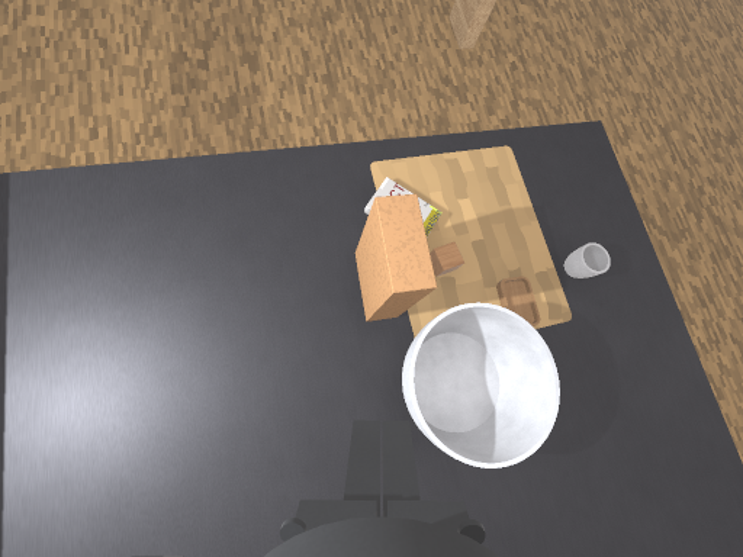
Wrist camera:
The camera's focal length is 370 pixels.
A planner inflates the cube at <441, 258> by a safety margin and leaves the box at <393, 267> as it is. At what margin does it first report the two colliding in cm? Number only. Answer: 6
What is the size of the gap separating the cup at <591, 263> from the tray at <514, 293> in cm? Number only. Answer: 7
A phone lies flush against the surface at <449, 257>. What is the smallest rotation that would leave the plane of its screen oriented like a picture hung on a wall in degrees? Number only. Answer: 89
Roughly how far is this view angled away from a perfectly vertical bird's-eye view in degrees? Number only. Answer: 18
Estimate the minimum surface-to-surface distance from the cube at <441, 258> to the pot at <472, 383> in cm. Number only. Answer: 6
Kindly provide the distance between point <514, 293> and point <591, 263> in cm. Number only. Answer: 13
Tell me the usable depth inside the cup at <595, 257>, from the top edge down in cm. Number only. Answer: 4
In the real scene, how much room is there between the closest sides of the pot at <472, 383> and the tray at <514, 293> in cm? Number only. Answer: 4
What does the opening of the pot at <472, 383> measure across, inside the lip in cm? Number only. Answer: 16
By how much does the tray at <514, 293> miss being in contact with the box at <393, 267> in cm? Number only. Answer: 15
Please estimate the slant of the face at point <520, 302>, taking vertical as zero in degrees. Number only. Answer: 89
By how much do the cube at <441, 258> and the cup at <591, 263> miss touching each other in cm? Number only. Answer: 16
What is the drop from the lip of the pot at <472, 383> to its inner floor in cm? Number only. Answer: 9
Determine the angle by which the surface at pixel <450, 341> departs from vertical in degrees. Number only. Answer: 89
